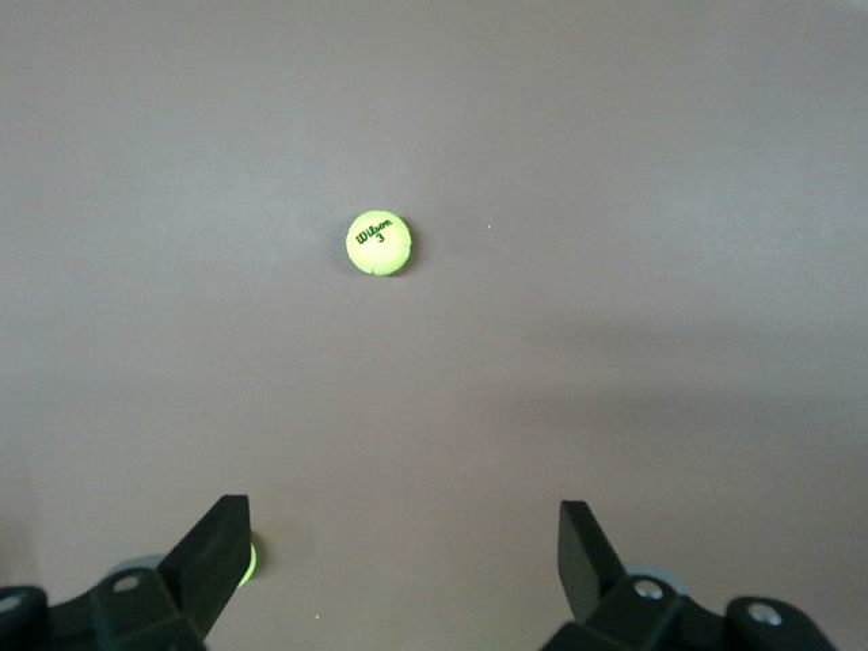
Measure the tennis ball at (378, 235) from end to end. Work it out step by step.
Actual span ≈ 6.6 cm
Endpoints: (378, 210), (378, 274)
Span in pixels = 274 - 210 = 64 px
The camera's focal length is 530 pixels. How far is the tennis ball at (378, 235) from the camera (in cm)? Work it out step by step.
Distance = focal length × actual span / span in pixels = 530 × 6.6 / 64 = 54.7 cm
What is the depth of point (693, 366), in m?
0.606
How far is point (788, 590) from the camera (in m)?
0.637
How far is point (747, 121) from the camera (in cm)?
57.0
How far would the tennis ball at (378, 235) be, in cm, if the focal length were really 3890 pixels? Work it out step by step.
Distance = focal length × actual span / span in pixels = 3890 × 6.6 / 64 = 401.2 cm
